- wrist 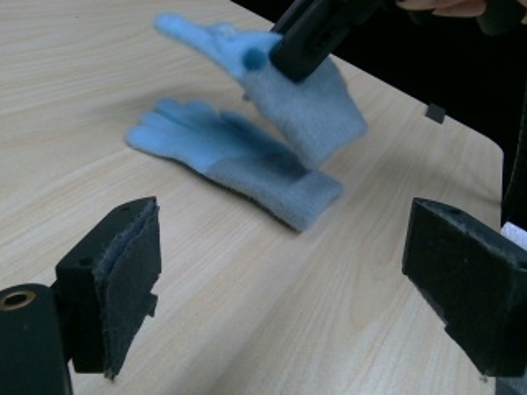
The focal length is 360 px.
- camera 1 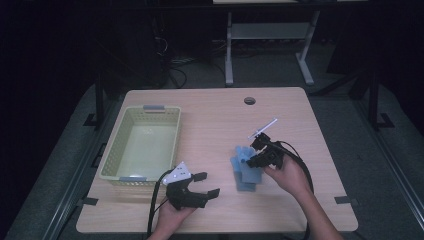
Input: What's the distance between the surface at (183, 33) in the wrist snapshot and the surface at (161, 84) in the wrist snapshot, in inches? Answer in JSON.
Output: {"value_in": 3.9}
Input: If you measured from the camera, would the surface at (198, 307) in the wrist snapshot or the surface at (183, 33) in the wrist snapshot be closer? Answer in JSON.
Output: {"value": "surface at (198, 307) in the wrist snapshot"}
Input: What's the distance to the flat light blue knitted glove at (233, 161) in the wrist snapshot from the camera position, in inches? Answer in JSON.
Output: {"value_in": 8.3}
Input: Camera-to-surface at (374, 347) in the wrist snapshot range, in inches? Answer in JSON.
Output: {"value_in": 6.5}
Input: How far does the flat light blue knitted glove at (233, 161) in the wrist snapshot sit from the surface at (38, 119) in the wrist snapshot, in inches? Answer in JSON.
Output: {"value_in": 4.6}
